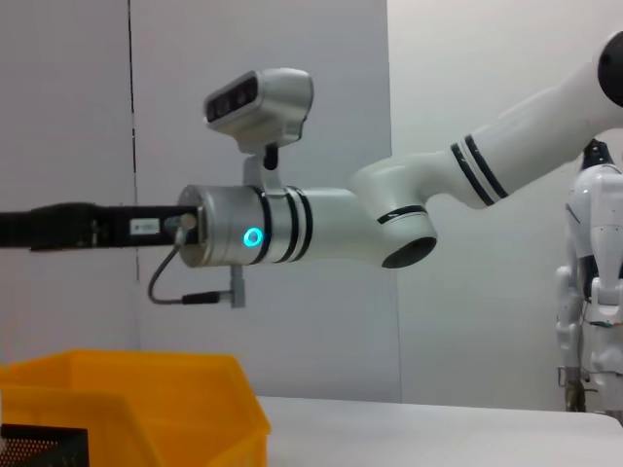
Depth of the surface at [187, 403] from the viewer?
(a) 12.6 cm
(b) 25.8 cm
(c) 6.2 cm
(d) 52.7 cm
d
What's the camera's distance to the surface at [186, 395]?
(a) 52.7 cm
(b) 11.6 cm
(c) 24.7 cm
a
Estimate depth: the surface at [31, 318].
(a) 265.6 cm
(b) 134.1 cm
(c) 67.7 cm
c
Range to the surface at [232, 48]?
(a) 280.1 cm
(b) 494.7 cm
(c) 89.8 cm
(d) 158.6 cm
c
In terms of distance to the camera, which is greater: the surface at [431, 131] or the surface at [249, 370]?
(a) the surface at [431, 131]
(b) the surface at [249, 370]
a
